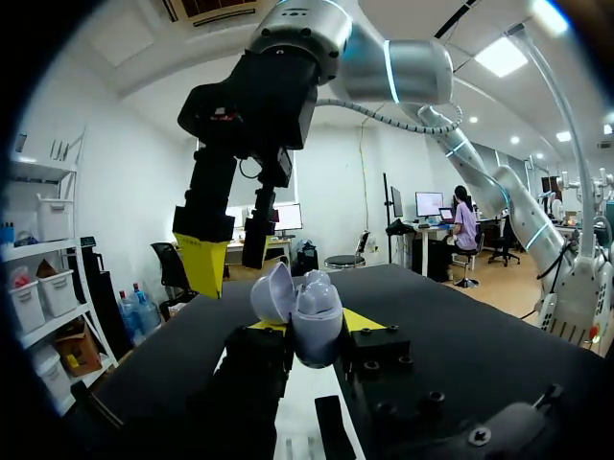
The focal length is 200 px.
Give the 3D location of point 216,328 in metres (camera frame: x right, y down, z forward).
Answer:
(-0.196, 0.185, 0.330)

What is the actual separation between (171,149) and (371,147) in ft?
10.28

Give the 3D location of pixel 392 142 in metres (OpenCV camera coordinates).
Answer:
(1.224, -1.471, 2.845)

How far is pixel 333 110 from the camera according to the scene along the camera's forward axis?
2.48 metres

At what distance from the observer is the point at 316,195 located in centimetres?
285.7

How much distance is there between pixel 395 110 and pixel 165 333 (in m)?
3.32

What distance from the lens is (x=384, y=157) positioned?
2843 mm

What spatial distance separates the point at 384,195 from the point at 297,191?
4.344ft

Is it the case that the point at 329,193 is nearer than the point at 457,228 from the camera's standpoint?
No

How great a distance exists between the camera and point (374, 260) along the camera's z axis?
298.6 centimetres

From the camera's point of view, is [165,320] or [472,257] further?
[472,257]

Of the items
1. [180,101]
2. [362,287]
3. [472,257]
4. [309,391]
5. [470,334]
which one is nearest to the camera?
[309,391]

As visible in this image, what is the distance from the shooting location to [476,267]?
238.6 cm

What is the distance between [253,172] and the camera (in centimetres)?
274.8

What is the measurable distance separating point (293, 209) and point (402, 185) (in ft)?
5.66

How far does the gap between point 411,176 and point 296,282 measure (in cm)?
296.8

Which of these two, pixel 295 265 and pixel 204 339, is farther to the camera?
pixel 295 265

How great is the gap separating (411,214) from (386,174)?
0.80 metres

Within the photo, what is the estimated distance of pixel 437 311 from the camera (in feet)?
1.03

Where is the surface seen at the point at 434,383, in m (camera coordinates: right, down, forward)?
(0.133, 0.170, 0.152)

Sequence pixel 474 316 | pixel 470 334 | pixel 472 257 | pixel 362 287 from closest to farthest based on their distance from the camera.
pixel 470 334
pixel 474 316
pixel 362 287
pixel 472 257

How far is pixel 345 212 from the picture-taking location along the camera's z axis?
291.3 centimetres

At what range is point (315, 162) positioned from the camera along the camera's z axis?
2.84 meters
